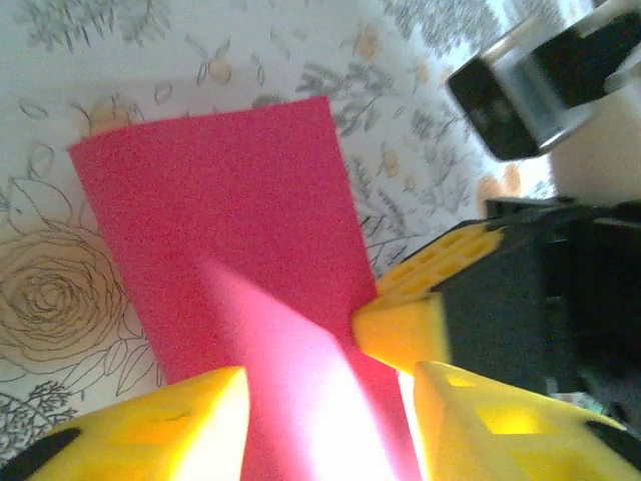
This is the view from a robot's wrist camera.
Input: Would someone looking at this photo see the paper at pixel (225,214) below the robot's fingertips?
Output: no
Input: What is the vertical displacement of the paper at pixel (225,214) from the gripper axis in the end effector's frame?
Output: 1.1 in up
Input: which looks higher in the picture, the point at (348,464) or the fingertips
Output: the fingertips
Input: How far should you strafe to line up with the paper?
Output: 1.3 in left
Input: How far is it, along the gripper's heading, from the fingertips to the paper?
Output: 1.6 in
